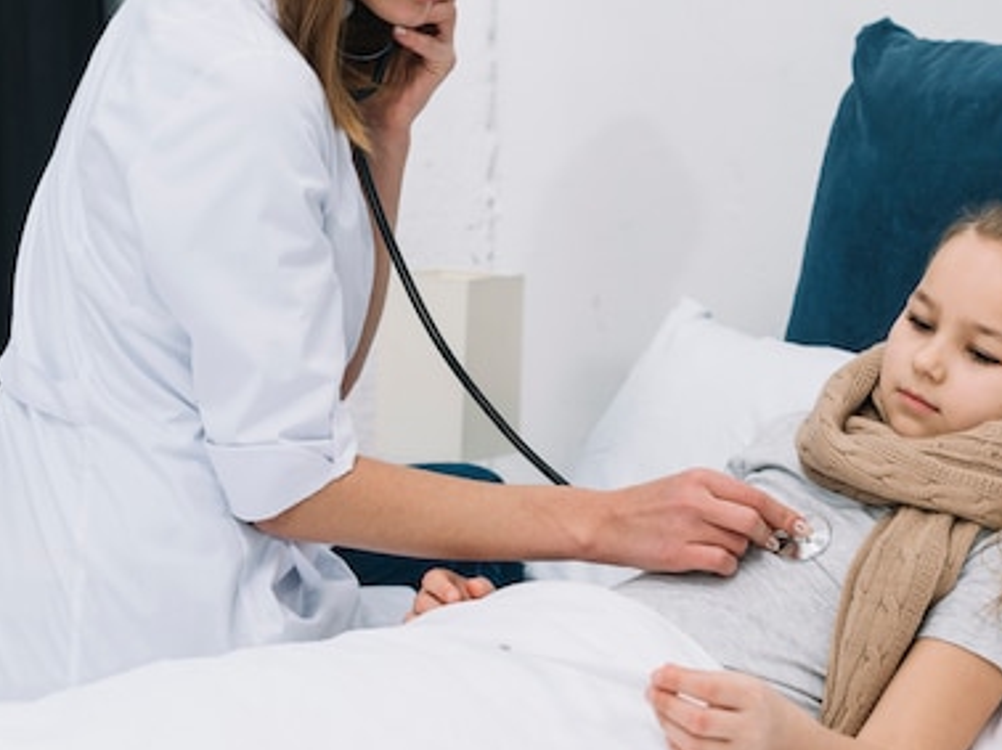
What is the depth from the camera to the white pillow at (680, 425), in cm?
185.7
